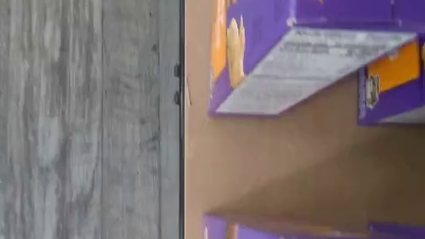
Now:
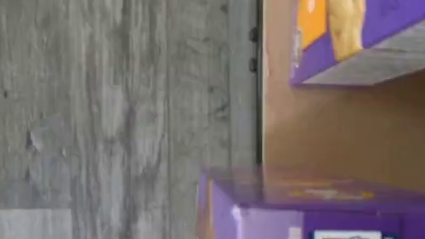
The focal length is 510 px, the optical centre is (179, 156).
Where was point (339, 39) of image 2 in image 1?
[232, 69]
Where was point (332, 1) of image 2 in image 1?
[228, 37]
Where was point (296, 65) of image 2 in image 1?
[211, 97]
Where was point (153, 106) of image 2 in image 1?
[88, 136]
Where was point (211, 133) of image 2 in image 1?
[142, 163]
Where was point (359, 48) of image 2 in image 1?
[243, 75]
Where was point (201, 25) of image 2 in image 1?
[133, 64]
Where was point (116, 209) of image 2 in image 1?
[49, 235]
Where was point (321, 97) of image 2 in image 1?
[236, 127]
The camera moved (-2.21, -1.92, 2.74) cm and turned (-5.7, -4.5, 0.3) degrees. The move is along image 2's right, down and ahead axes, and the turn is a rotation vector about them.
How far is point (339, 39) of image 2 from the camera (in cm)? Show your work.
In image 1: (232, 69)
Lens distortion: small
Without the rotation = (232, 69) rotated by (5.7, 4.5, -0.3) degrees = (274, 14)
Disparity in x = 274 − 339 = -65 px
Pixels from centre = 274 − 179 = 95 px
Depth = (focal length × move right − pixels from centre × move ahead) ÷ disparity = (510 × (-2.21) − 95 × 2.74) ÷ (-65) = (-1127.1 − 260.3) ÷ (-65) = -1387.4 ÷ (-65) = 21.3 cm
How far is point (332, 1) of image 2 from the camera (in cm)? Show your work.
In image 1: (228, 37)
Lens distortion: small
Without the rotation = (228, 37) rotated by (5.7, 4.5, -0.3) degrees = (270, -20)
Disparity in x = 270 − 332 = -62 px
Pixels from centre = 270 − 179 = 91 px
Depth = (focal length × move right − pixels from centre × move ahead) ÷ disparity = (510 × (-2.21) − 91 × 2.74) ÷ (-62) = (-1127.1 − 249.34) ÷ (-62) = -1376.44 ÷ (-62) = 22.2 cm
